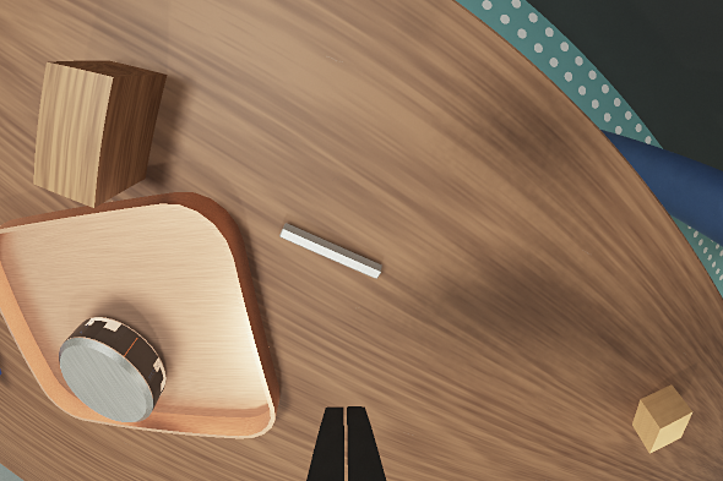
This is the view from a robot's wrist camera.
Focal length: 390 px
| the block at pixel (x=661, y=419) from gripper fingertips | 13.7 inches |
| jaw tips to the block at pixel (x=96, y=127) forward along the tool axis | 2.9 inches |
| the tray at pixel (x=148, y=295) along-axis distance ahead of gripper | 5.1 inches |
| fingertip aim correction toward the driver bit | 0.3 inches left, 0.1 inches up |
| the block at pixel (x=96, y=127) L/R of the fingertips | Left |
| left or right from the fingertips to the can | Left |
| the point at (x=697, y=304) from gripper fingertips | 13.3 inches |
